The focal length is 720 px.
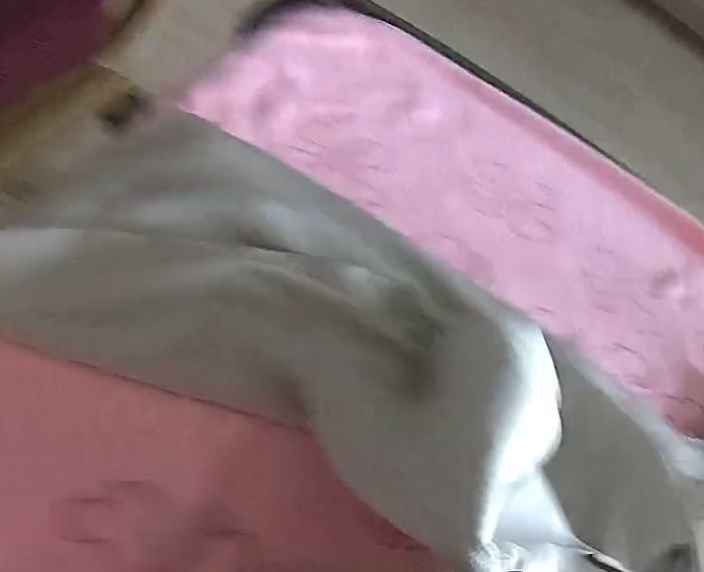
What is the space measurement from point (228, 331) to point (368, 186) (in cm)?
14.4

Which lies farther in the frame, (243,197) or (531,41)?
(531,41)

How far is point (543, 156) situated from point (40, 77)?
332 mm

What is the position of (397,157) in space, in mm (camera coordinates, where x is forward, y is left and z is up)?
(420, -25, 76)

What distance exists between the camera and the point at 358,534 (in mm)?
265

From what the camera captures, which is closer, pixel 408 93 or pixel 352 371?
pixel 352 371

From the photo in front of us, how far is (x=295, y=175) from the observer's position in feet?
1.165

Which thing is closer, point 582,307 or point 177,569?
point 177,569

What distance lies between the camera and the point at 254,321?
0.286m

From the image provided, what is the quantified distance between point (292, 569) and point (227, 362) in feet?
0.276

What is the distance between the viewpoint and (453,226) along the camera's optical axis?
1.319 feet

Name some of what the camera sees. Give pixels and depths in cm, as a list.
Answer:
- white hoodie (342, 338): 28.2 cm

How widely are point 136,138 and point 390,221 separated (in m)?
0.142

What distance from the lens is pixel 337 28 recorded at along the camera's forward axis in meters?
0.488

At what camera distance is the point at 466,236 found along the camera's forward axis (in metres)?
0.400

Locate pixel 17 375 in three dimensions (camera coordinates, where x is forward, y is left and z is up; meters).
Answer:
(0.258, 0.133, -0.029)

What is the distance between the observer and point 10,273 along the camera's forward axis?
0.263 metres

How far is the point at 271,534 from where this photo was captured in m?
0.254
